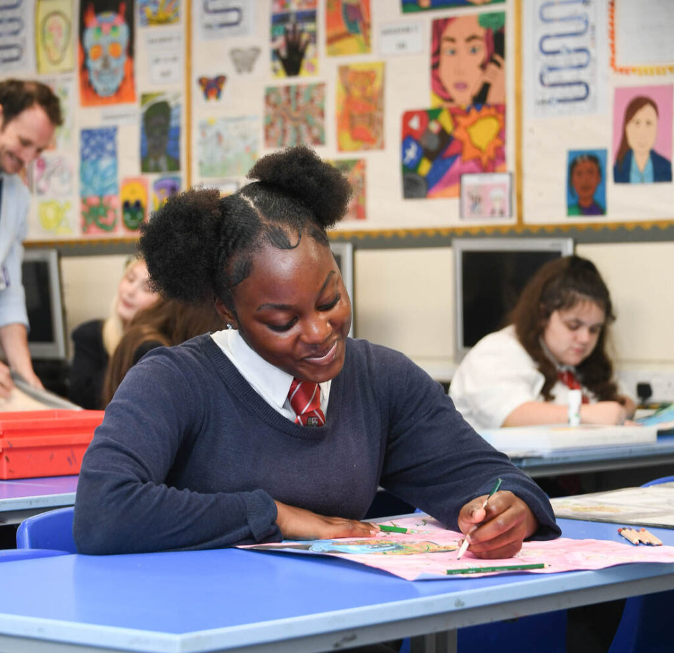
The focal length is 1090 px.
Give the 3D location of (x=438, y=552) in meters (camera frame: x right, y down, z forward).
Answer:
(0.12, 0.27, 1.32)

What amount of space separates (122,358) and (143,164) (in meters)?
2.05

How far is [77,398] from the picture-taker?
4031 millimetres

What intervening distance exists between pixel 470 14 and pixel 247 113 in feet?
3.41

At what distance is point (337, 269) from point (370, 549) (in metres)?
0.41

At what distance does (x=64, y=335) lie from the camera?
186 inches

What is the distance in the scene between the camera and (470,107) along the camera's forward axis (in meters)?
4.06

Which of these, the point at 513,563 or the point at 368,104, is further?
the point at 368,104

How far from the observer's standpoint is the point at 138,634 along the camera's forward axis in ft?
2.95

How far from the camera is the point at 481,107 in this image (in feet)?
13.3

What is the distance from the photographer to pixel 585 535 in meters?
1.54

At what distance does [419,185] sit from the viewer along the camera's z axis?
4.18 metres

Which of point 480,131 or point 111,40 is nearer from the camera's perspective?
point 480,131

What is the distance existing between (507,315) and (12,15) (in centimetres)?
283

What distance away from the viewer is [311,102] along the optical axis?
4.42 m

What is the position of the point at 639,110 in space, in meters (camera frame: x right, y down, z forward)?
(1.05, -0.75, 3.80)

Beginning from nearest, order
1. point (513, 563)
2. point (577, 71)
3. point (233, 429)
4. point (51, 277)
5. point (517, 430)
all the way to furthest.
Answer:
point (513, 563) < point (233, 429) < point (517, 430) < point (577, 71) < point (51, 277)

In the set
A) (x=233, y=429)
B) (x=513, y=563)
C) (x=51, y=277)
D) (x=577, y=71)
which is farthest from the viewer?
(x=51, y=277)

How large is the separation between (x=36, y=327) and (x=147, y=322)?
77.6 inches

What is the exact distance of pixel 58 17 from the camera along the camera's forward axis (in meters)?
4.99

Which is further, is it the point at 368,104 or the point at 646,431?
the point at 368,104

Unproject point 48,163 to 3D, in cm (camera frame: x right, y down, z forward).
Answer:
(-133, -75, 502)

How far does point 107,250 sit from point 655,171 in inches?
94.4
